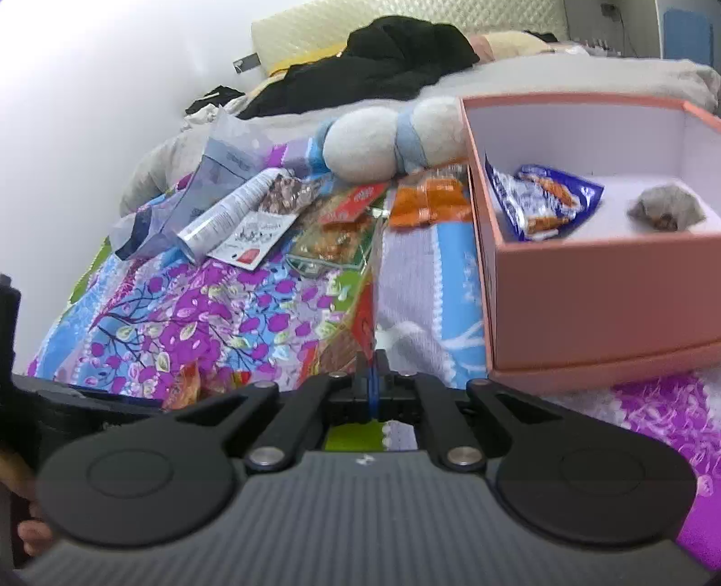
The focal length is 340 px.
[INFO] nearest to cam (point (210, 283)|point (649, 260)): point (649, 260)
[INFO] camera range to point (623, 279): 11.8 centimetres
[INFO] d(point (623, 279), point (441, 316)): 16.2 centimetres
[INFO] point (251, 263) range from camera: 39.2 centimetres
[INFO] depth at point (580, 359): 15.8 centimetres
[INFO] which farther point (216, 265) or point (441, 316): point (216, 265)
